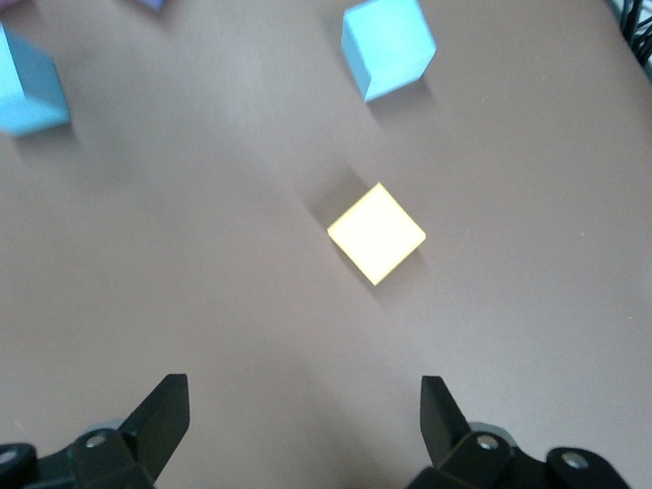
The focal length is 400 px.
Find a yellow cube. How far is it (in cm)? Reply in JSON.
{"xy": [377, 233], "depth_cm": 33.4}
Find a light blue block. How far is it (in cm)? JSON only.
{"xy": [388, 43], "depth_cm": 33.0}
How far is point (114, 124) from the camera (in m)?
0.391
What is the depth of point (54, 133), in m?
0.391
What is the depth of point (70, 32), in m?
0.387
